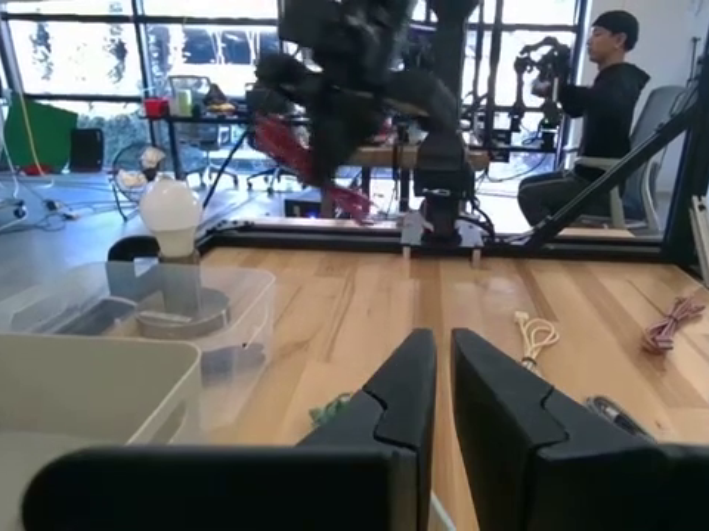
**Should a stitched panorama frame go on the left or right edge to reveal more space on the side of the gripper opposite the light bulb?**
Right.

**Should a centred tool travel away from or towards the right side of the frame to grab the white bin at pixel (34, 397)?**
Away from.

